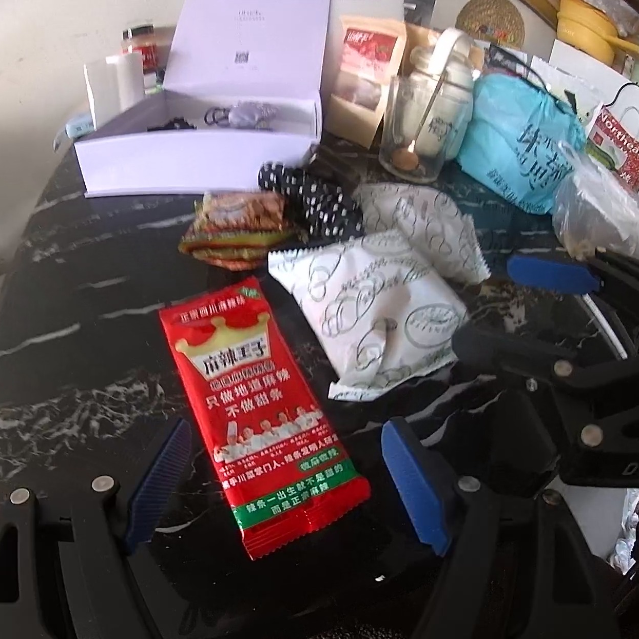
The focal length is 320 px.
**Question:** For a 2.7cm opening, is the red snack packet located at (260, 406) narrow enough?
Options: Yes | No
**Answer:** No

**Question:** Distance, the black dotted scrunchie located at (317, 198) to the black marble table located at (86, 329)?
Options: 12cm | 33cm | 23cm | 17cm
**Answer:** 17cm

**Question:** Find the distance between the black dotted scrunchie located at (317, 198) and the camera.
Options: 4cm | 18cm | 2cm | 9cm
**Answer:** 18cm

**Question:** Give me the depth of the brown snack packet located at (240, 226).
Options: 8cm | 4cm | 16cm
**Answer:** 16cm

